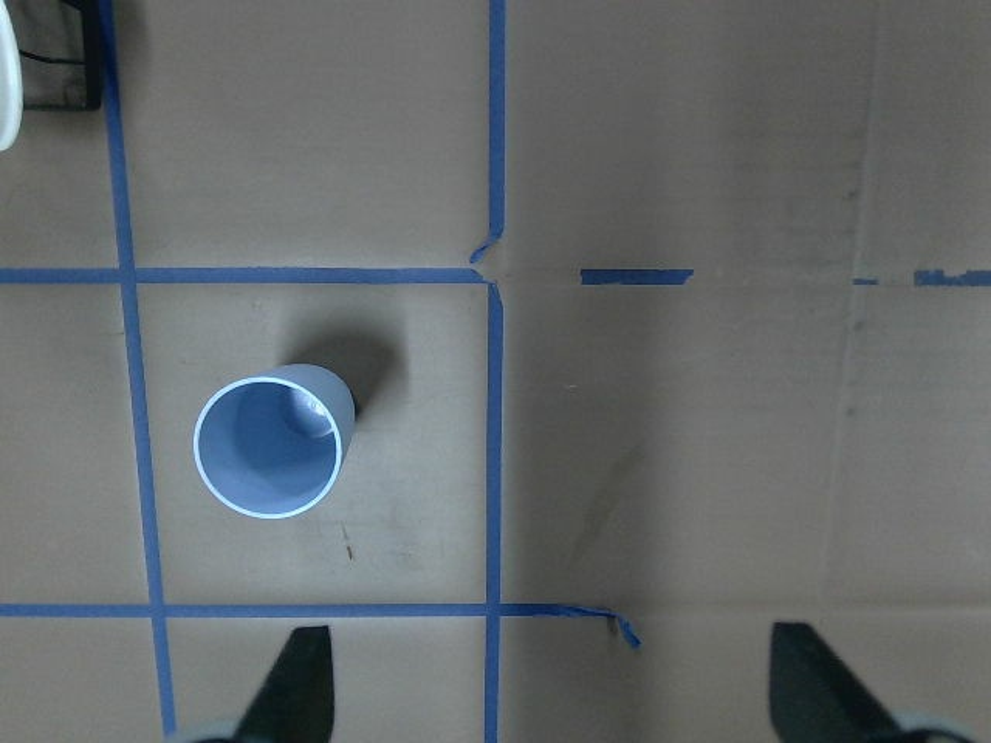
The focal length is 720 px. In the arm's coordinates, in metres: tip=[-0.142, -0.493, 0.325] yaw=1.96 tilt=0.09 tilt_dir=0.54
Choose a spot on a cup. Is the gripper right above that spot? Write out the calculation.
Cup: at (273, 434)
Spot straight below the gripper: (511, 366)
Error right in the picture: about -0.155 m
Error up in the picture: about -0.039 m
Picture right, in the arm's axes = (cos(yaw), sin(yaw)) = (cos(1.96), sin(1.96)) = (-0.379, 0.925)
Picture up, in the arm's axes = (-sin(yaw), cos(yaw)) = (-0.925, -0.379)
Move = error right * picture right + error up * picture up = -0.155 * (-0.379, 0.925) + (-0.039) * (-0.925, -0.379) = (0.095, -0.129) m
Goal = tip + move = (-0.142, -0.493) + (0.095, -0.129) = (-0.047, -0.622) m
Length of the move = sqrt(0.095^2 + (-0.129)^2) = 0.160 m
Lined up (within 0.02 m)? 0.160 >= 0.02, so no
